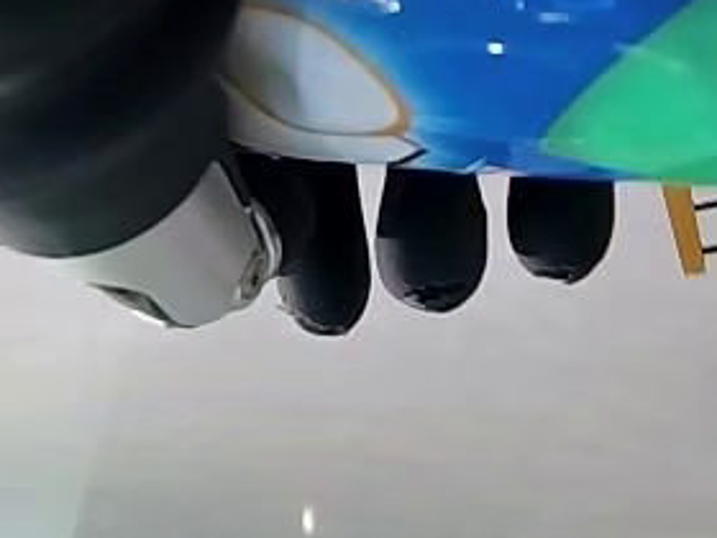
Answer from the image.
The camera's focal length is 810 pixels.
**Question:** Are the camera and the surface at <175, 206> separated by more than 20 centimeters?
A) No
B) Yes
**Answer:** A

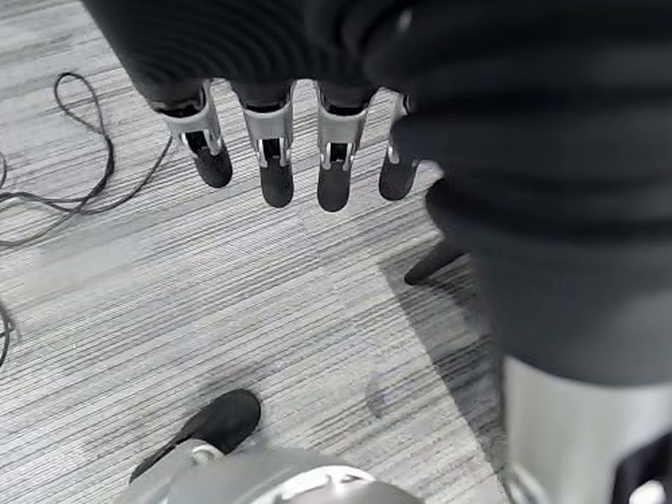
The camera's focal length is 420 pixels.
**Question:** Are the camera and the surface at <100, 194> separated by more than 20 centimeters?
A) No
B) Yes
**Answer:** B

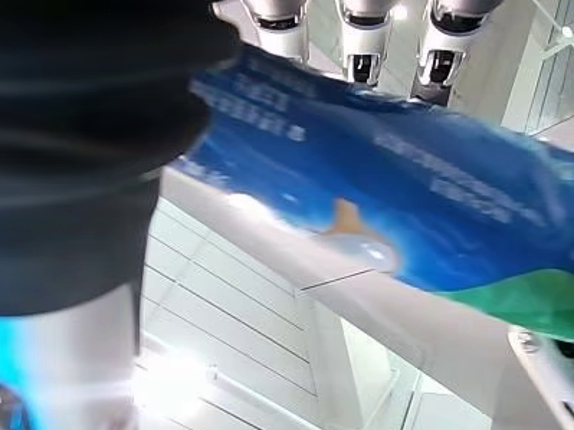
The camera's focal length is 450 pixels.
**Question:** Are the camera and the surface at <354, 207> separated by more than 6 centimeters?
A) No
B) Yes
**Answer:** B

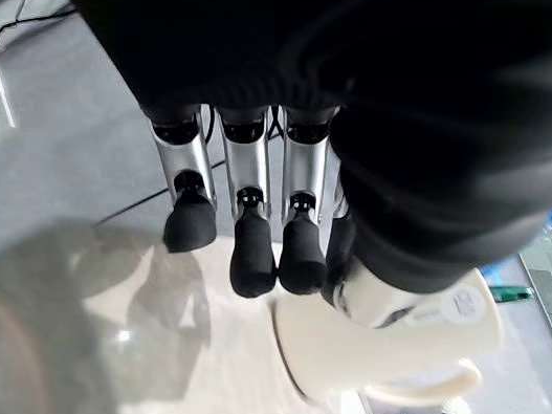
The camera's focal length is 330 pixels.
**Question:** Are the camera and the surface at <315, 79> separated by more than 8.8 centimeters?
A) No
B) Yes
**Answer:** A

